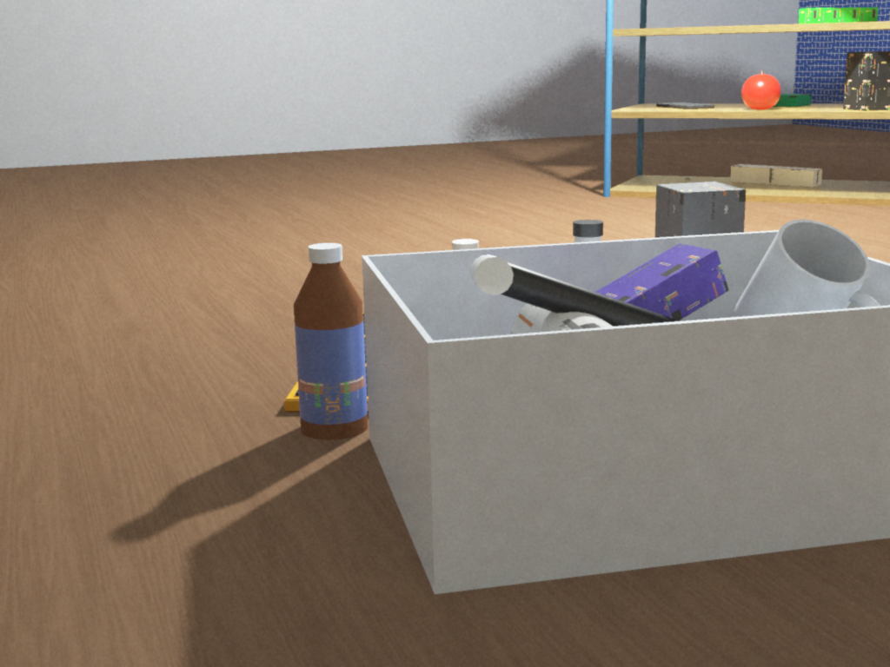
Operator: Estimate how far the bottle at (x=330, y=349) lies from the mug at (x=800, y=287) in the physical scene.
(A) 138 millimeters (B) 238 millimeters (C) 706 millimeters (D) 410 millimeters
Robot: D
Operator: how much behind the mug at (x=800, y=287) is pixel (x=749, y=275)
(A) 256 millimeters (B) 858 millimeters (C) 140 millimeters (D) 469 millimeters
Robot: A
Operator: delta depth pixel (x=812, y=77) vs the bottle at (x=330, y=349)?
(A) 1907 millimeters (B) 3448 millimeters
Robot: B
